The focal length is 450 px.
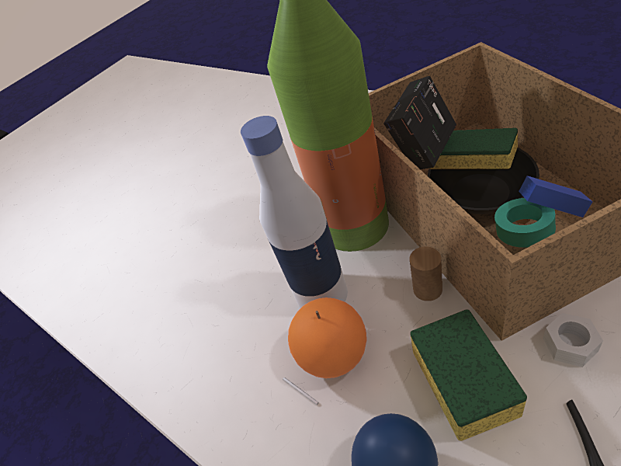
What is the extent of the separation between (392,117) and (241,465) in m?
0.375

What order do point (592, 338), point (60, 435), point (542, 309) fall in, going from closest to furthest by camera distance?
point (592, 338) < point (542, 309) < point (60, 435)

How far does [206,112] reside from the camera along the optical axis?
877 mm

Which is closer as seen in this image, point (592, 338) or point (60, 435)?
point (592, 338)

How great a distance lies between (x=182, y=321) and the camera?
1.763ft

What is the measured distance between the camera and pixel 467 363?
15.05 inches

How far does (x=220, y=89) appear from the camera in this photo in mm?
929

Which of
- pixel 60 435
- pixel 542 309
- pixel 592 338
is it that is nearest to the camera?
pixel 592 338

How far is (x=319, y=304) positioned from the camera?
0.425 metres

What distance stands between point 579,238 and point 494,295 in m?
0.083

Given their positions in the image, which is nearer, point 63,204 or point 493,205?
point 493,205

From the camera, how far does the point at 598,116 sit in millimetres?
452

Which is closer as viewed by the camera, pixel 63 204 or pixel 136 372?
pixel 136 372

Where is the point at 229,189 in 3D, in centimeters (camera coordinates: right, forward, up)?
(-12.5, 69.2, 6.8)

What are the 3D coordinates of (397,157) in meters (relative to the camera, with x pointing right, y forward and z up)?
(0.090, 0.464, 0.078)

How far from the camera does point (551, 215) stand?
0.429 metres

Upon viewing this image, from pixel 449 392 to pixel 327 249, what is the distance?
0.543ft

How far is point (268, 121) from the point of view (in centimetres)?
35.5

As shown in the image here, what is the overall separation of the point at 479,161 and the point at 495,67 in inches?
5.67

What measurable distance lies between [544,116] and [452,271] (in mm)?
223

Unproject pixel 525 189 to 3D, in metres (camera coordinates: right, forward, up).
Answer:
(0.210, 0.438, 0.043)

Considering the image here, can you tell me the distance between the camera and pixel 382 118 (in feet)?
1.912

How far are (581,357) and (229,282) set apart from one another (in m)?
0.382
